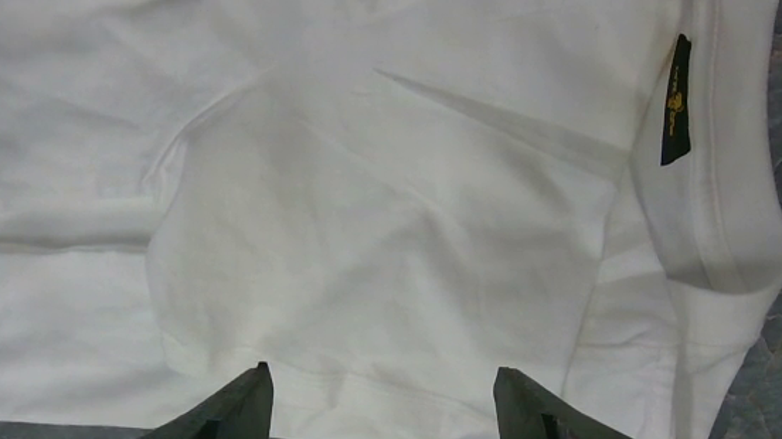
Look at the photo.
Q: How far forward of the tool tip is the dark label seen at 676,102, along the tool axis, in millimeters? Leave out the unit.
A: 98
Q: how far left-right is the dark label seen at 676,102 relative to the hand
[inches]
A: 4.1 right
